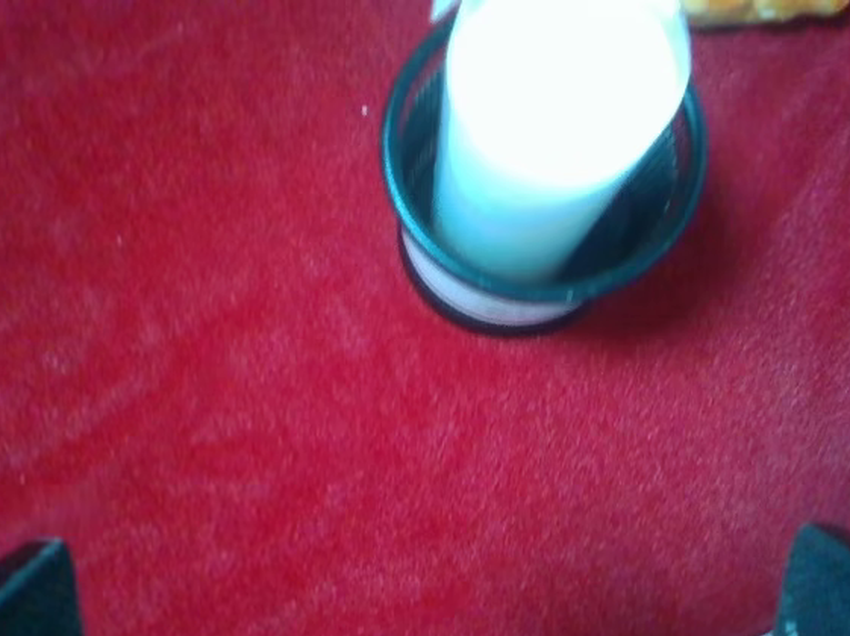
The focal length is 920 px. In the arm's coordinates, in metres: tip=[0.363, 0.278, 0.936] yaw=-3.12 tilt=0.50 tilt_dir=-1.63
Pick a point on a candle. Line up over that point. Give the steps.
Candle: at (564, 90)
Going straight down, the gripper lands at: (385, 504)
Error right in the picture ~ 0.034 m
Error up in the picture ~ 0.094 m
Picture right, in the arm's axes = (cos(yaw), sin(yaw)) = (cos(-3.12), sin(-3.12)) = (-1.000, -0.022)
Picture up, in the arm's axes = (-sin(yaw), cos(yaw)) = (0.022, -1.000)
Move = error right * picture right + error up * picture up = 0.034 * (-1.000, -0.022) + 0.094 * (0.022, -1.000) = (-0.032, -0.095) m
New position = tip + move = (0.363, 0.278) + (-0.032, -0.095) = (0.331, 0.183) m
Distance to move = sqrt((-0.032)**2 + (-0.095)**2) = 0.100 m
Lined up to begin with (within 0.02 m)? 0.100 >= 0.02, so no
